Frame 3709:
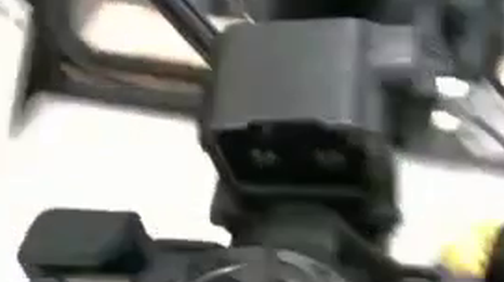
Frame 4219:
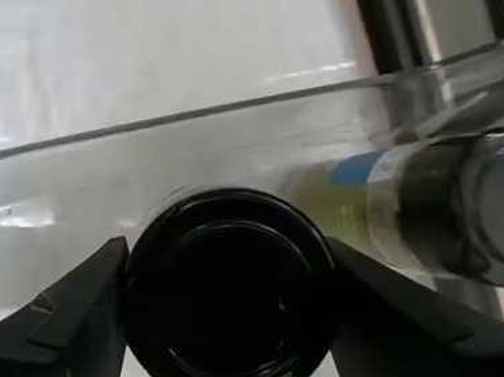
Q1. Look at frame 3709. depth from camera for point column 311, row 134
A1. 0.155 metres

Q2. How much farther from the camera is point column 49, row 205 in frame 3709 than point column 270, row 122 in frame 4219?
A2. 0.258 metres

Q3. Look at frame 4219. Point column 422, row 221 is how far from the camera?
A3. 0.136 metres

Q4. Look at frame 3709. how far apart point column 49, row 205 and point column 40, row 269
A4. 0.320 metres

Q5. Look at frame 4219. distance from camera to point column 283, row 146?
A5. 0.232 metres

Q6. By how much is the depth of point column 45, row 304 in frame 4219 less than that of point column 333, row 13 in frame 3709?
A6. 0.141 metres

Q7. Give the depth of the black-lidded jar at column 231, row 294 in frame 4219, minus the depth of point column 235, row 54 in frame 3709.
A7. -0.076 metres

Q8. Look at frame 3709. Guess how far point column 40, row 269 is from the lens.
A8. 0.184 metres

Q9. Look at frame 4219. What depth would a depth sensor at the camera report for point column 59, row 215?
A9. 0.191 metres

